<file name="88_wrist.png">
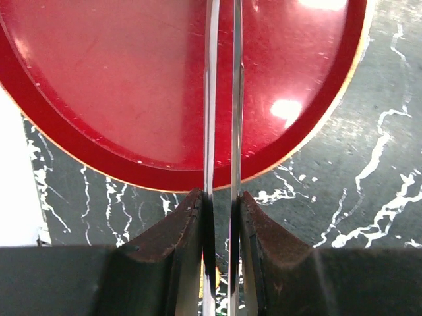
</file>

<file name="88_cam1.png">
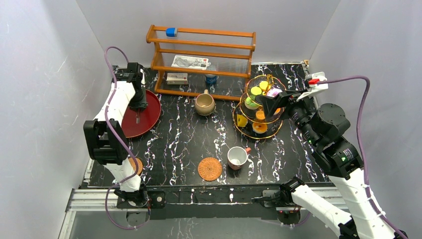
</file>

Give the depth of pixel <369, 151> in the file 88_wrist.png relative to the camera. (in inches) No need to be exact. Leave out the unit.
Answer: 10
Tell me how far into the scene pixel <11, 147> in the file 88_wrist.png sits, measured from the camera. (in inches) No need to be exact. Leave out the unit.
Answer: 13
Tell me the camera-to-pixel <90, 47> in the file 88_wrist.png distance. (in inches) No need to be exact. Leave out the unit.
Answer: 10
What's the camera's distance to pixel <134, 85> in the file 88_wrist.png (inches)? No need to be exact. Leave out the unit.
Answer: 10
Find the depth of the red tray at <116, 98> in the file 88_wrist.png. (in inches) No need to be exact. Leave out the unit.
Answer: 10
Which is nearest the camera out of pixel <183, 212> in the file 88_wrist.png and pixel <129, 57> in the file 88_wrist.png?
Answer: pixel <183, 212> in the file 88_wrist.png
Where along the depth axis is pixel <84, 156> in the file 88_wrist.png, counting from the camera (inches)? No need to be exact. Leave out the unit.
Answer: 11
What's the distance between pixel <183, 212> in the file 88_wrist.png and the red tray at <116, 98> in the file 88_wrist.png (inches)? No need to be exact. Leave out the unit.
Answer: 8
